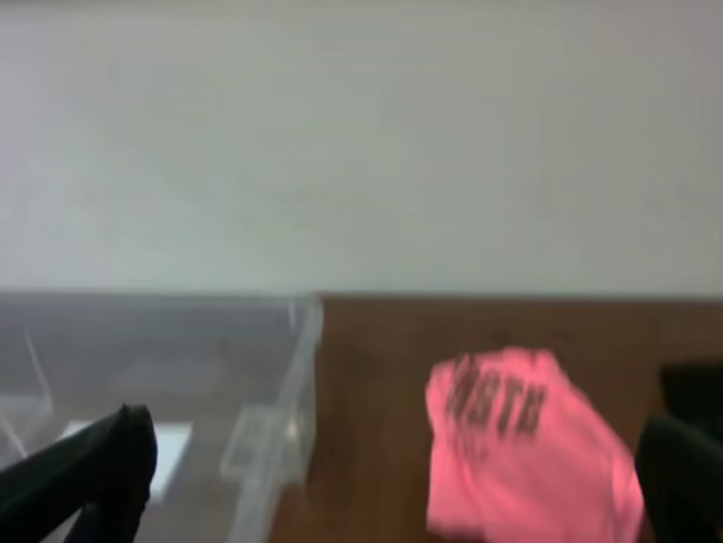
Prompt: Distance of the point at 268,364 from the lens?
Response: 547 mm

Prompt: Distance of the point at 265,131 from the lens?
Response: 564 mm

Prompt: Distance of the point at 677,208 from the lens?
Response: 546 mm

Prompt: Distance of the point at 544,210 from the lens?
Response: 567 mm

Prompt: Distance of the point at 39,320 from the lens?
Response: 647 mm

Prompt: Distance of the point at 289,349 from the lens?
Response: 564 mm

